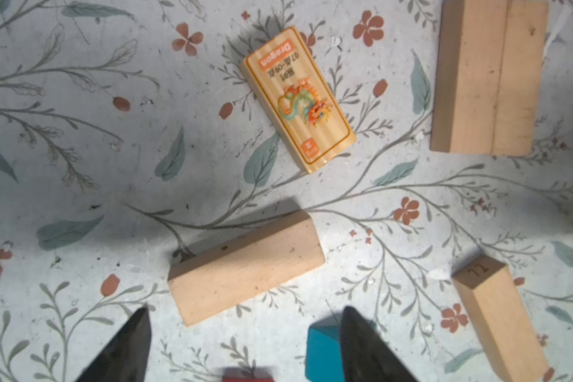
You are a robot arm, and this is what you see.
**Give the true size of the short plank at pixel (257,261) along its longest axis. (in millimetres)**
75

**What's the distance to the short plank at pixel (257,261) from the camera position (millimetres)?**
142

